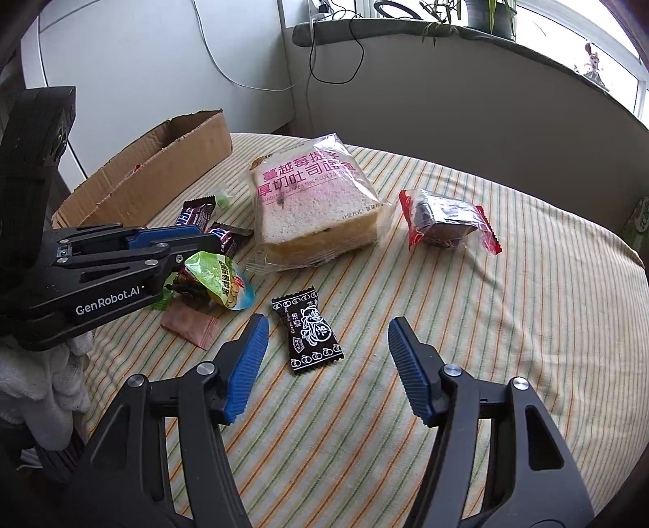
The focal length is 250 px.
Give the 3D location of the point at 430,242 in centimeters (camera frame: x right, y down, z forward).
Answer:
(7.4, -1.0, 16.6)

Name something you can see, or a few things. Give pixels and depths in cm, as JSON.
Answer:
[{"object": "bagged bread loaf", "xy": [310, 207], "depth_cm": 15.8}, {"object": "pink sachet", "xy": [189, 323], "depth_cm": 14.1}, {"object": "green packet", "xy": [219, 280], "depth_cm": 13.9}, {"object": "black candy packet", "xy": [307, 329], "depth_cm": 13.2}, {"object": "red-ended cake packet", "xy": [444, 221], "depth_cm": 14.0}]

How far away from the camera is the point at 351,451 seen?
93 millimetres

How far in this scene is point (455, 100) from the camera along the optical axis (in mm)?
438

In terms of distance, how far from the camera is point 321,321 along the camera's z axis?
136mm

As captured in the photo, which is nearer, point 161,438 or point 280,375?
point 161,438

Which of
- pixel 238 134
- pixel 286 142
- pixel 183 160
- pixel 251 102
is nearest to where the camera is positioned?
pixel 183 160

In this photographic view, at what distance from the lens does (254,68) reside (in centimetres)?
48.9

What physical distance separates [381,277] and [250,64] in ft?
2.066

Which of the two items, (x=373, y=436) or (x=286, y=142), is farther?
(x=286, y=142)

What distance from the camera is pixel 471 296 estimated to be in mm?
141

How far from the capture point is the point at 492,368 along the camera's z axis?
10.9cm

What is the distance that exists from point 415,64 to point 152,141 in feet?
1.860

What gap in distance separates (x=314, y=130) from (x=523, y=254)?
69.1 cm

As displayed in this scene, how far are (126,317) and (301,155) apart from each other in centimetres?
19.3

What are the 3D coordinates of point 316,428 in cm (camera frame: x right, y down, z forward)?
(-0.4, 8.4, 10.2)

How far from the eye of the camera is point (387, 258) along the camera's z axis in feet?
0.552

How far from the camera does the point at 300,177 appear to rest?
171 mm
